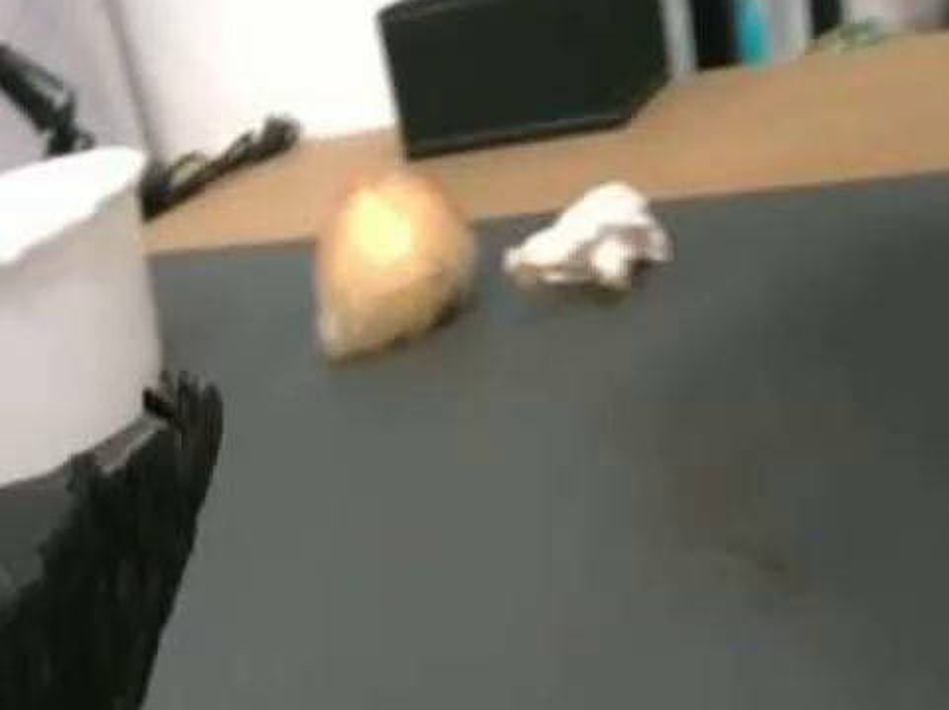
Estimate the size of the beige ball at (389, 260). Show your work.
Physical size ≈ 7.9 cm
Edge pixels: (316, 279), (471, 240)
Size in pixels = √((471 − 316)² + (279 − 240)²) = 160 px
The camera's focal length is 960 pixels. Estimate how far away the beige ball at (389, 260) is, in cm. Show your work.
Distance = focal length × physical size / size in pixels = 960 × 7.9 / 160 = 47.4 cm
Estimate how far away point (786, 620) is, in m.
0.274
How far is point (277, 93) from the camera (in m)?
1.003
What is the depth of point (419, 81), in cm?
77.4
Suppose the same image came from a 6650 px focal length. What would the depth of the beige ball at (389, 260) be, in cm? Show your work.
Distance = focal length × physical size / size in pixels = 6650 × 7.9 / 160 = 328.3 cm
